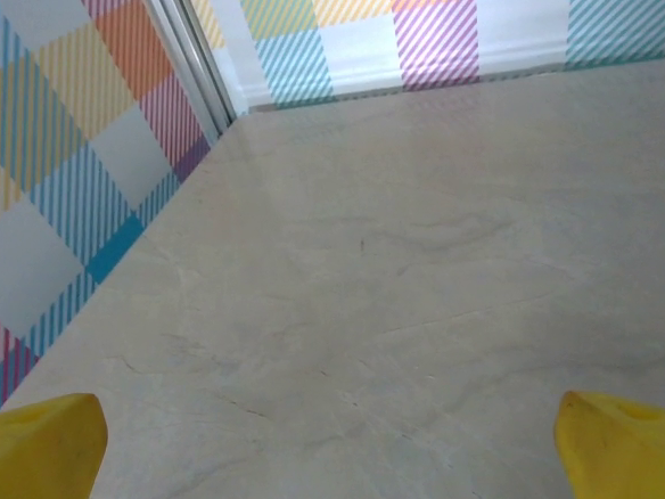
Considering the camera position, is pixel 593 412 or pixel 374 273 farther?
pixel 374 273

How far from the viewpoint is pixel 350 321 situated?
279 millimetres

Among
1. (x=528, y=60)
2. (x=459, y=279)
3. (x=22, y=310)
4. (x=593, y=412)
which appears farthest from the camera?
(x=528, y=60)

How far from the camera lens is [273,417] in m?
0.242

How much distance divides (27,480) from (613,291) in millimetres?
272

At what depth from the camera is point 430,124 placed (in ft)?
1.452

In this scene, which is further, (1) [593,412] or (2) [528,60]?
(2) [528,60]

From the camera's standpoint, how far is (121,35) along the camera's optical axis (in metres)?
0.476

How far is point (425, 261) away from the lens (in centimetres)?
30.3

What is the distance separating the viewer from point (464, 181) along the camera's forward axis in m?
0.359

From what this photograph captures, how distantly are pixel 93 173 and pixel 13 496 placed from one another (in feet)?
1.425

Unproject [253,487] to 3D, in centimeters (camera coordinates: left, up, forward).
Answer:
(3.8, -11.6, 21.6)

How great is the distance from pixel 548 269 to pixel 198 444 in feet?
0.742

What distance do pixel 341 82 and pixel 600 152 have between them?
31.7 cm

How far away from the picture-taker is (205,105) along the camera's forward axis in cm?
59.7

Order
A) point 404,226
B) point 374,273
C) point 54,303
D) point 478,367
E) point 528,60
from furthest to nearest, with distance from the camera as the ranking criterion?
point 528,60, point 54,303, point 404,226, point 374,273, point 478,367

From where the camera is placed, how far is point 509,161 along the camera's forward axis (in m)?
0.365

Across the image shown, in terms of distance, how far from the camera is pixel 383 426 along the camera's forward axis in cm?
22.3

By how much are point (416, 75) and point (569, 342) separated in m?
0.388

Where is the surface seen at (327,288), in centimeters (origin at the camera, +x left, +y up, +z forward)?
(0.4, -2.7, 30.7)

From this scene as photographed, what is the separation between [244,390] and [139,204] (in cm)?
32.0

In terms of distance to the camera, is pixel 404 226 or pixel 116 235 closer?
pixel 404 226

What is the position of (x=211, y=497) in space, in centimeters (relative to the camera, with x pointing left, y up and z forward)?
(5.9, -12.2, 21.7)
